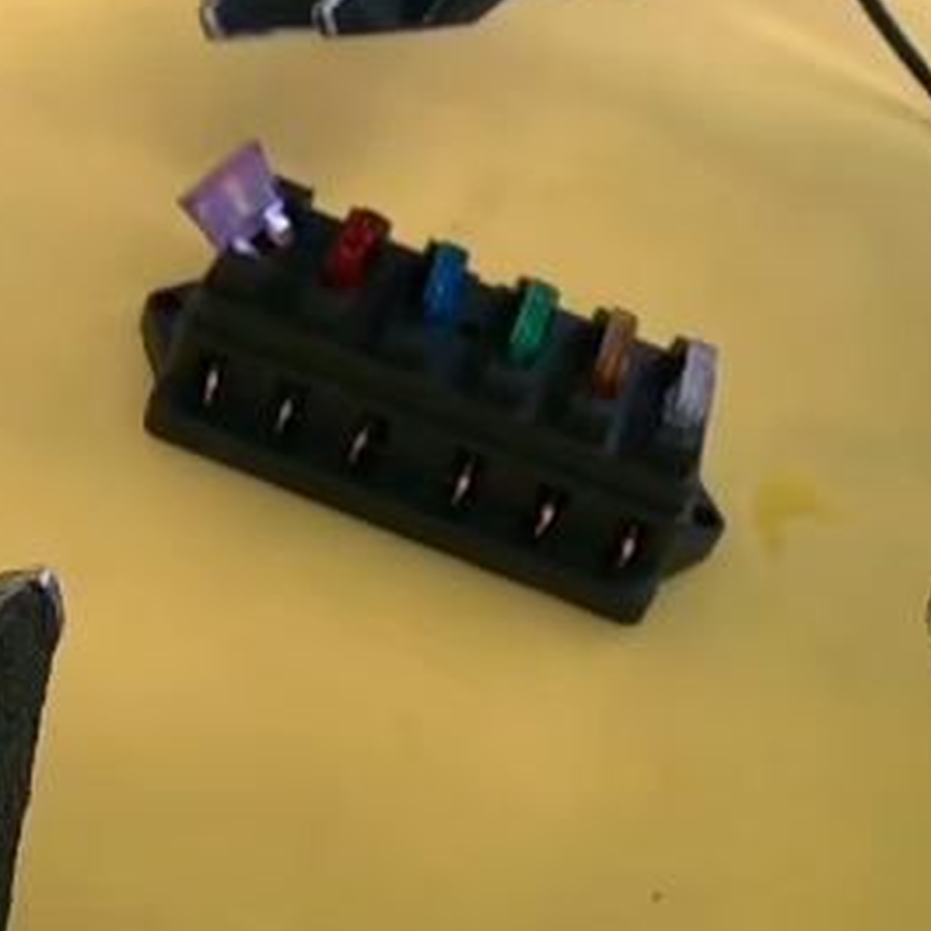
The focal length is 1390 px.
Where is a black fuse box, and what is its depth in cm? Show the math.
Location: (386, 386)
Edge pixels: (389, 530), (487, 286)
Apparent size = √((487 − 389)² + (530 − 286)²) = 263 px
Physical size ≈ 4.8 cm
Depth = focal length × physical size ÷ apparent size = 1390 × 4.8 ÷ 263 = 25.4 cm
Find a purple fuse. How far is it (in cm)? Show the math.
Location: (232, 204)
Edge pixels: (216, 170), (273, 241)
Apparent size = √((273 − 216)² + (241 − 170)²) = 91 px
Physical size ≈ 1.6 cm
Depth = focal length × physical size ÷ apparent size = 1390 × 1.6 ÷ 91 = 24.4 cm
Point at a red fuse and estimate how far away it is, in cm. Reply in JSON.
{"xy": [362, 232], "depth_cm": 24.2}
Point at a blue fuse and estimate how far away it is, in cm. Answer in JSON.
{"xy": [449, 264], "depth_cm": 24.2}
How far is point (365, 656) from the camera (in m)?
0.23
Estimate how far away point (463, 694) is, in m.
0.23
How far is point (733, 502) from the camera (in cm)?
27.8
